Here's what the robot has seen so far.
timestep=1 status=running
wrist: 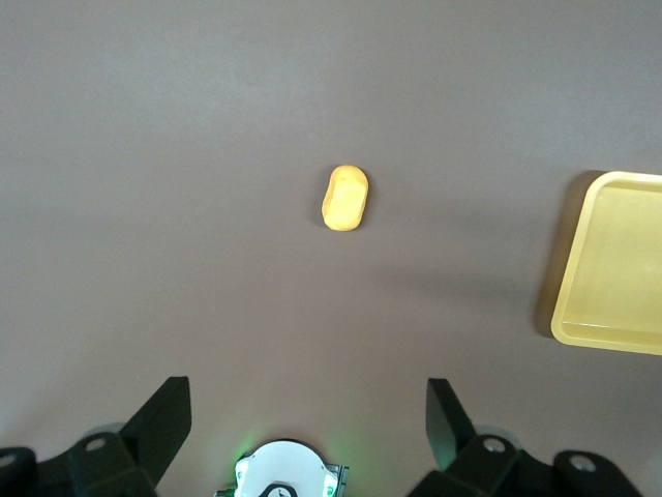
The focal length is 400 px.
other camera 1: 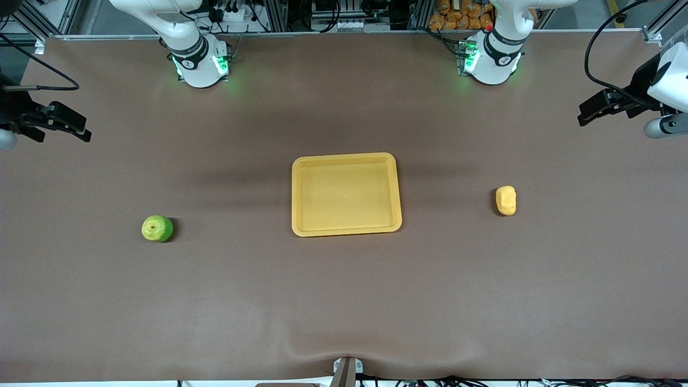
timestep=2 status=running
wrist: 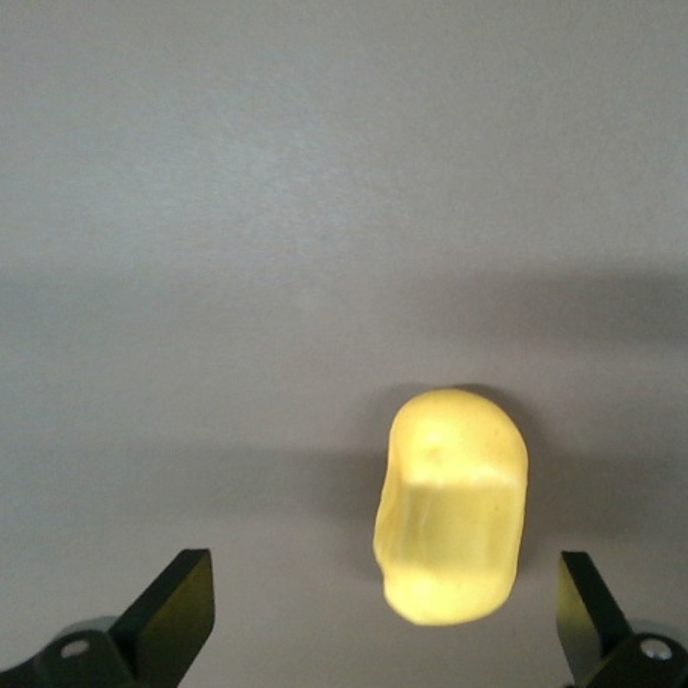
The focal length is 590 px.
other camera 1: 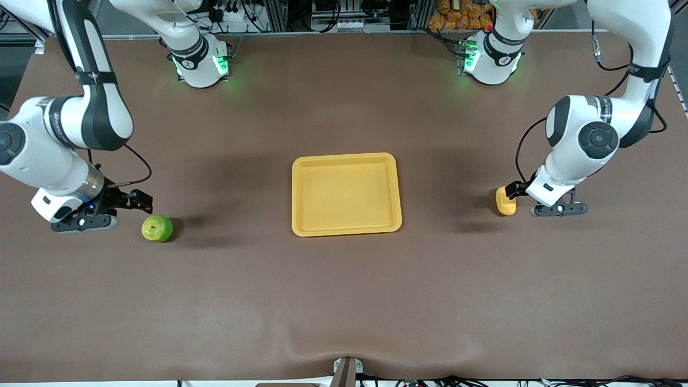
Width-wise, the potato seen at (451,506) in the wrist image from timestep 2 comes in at 0.06 m.
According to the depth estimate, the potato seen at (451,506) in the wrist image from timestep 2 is 0.22 m from the camera.
